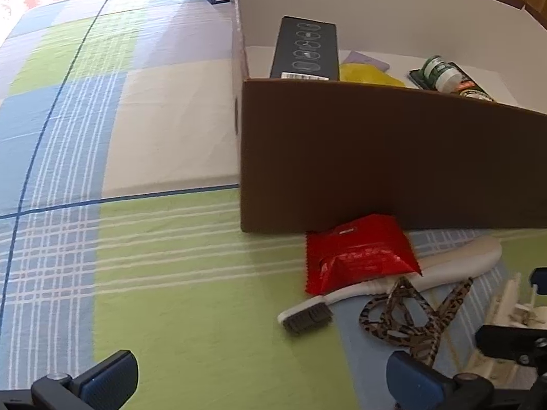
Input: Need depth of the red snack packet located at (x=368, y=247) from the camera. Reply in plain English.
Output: 217 mm, roughly.
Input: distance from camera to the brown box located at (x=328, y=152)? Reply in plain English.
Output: Close to 188 mm.
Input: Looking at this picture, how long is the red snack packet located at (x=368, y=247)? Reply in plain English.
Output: I'd put the red snack packet located at (x=368, y=247) at 66 mm.
